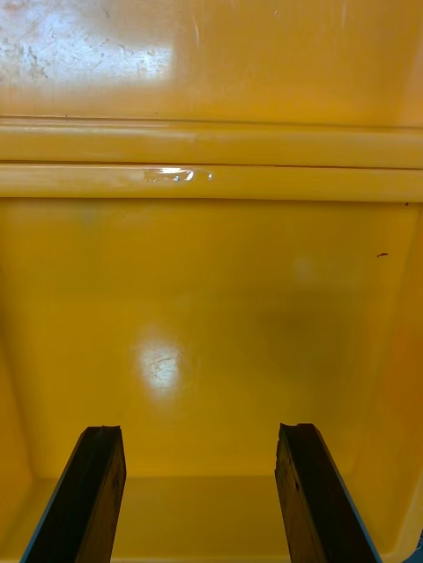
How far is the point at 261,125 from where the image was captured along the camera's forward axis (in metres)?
0.21

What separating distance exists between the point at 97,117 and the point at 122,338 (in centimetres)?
15.4

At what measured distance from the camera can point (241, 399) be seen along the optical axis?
0.29 meters

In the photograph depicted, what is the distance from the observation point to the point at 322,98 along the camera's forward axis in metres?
0.21

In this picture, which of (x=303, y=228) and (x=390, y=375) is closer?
(x=303, y=228)

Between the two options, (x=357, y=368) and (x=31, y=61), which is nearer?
(x=31, y=61)

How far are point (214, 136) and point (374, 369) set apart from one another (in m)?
0.23

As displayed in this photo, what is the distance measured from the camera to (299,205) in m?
0.23

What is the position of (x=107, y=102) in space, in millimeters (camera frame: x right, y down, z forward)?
(-56, -101, 204)

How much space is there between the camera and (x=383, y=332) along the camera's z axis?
0.875ft

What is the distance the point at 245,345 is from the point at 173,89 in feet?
0.60

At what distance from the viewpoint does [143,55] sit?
19.5 centimetres

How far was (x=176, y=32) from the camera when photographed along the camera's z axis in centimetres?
19.2

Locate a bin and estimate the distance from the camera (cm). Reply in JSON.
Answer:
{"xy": [212, 290], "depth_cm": 25.0}

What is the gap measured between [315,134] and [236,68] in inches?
3.09

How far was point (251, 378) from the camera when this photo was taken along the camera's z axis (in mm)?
280

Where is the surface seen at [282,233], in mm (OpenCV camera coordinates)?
(54, -27, 235)

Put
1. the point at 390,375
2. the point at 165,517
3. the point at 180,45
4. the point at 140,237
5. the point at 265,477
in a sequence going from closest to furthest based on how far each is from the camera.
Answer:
the point at 180,45
the point at 140,237
the point at 390,375
the point at 165,517
the point at 265,477
